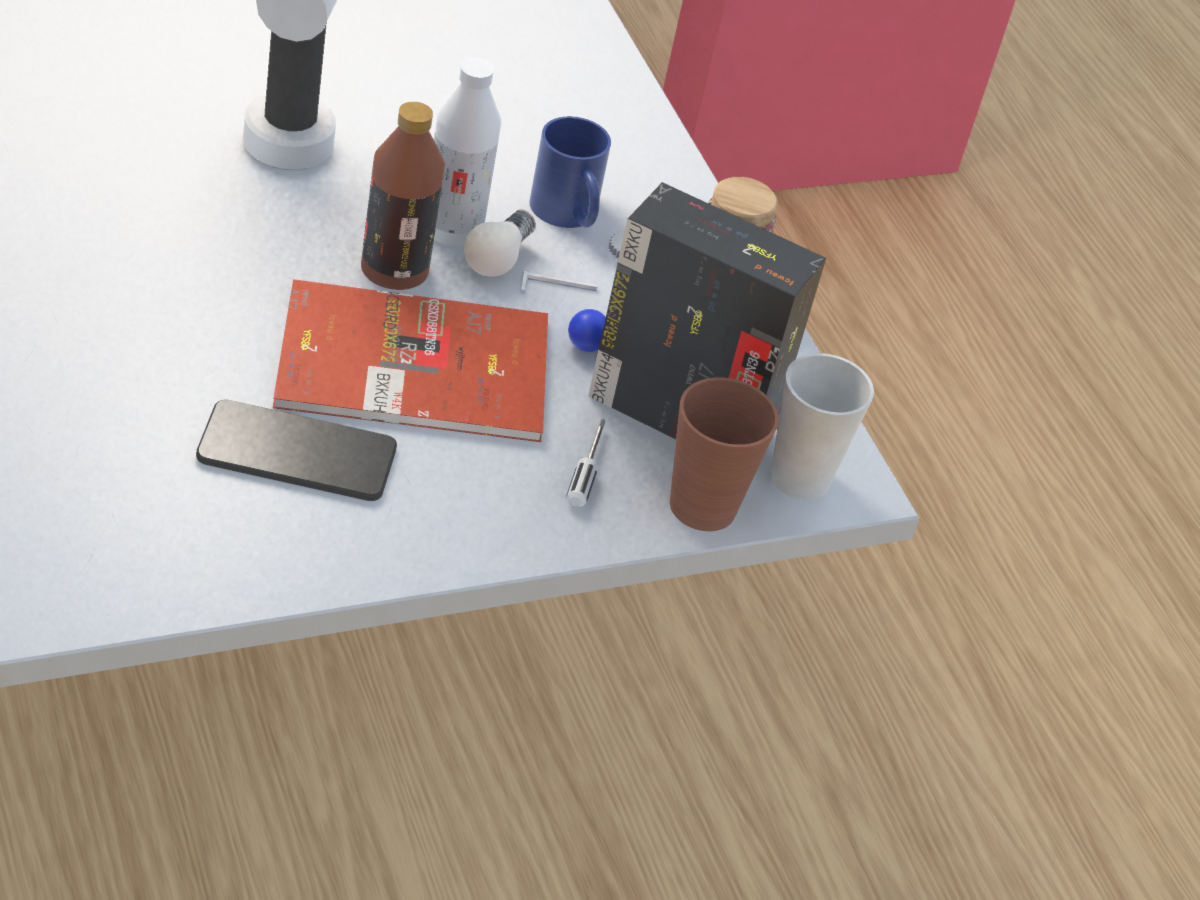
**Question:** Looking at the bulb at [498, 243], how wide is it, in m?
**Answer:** I'd say 0.04 metres.

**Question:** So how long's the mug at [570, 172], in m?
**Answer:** around 0.11 metres

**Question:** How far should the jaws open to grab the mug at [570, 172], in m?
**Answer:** Just about 0.06 metres.

